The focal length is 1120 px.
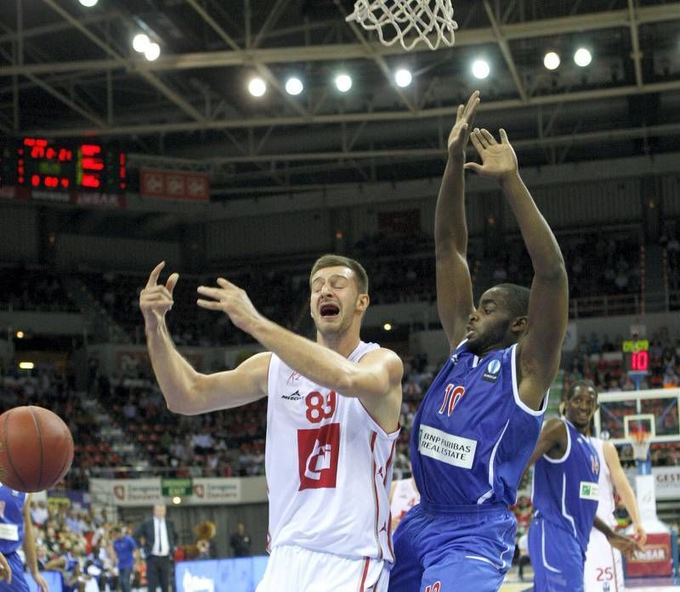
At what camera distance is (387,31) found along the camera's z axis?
24.2 m

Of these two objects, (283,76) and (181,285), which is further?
(181,285)

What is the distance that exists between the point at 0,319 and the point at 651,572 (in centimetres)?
2142

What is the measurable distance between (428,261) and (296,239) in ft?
14.8

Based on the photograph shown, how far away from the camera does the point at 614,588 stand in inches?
316

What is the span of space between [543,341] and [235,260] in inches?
1252

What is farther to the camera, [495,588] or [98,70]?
[98,70]

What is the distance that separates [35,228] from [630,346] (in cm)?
2111

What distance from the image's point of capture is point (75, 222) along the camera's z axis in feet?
115

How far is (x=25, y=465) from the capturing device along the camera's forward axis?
6953mm

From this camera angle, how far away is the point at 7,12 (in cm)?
2362

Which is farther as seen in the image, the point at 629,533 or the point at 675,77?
the point at 675,77

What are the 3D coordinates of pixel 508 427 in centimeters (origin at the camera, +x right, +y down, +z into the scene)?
(71, 56, 470)

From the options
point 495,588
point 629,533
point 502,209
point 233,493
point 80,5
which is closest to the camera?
point 495,588

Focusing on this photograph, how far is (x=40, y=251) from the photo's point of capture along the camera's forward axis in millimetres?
34312

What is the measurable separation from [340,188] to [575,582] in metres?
27.2

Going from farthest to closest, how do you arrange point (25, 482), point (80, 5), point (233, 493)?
point (233, 493), point (80, 5), point (25, 482)

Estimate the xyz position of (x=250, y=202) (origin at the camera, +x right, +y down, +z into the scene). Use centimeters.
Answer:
(-282, -294, 3512)

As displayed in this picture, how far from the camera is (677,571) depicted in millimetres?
16625

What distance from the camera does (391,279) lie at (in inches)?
1325

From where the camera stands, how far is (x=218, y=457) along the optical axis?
91.0 feet

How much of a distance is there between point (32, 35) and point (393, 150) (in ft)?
33.9

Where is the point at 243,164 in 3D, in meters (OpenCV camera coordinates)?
(-2.85, -3.90, 33.00)
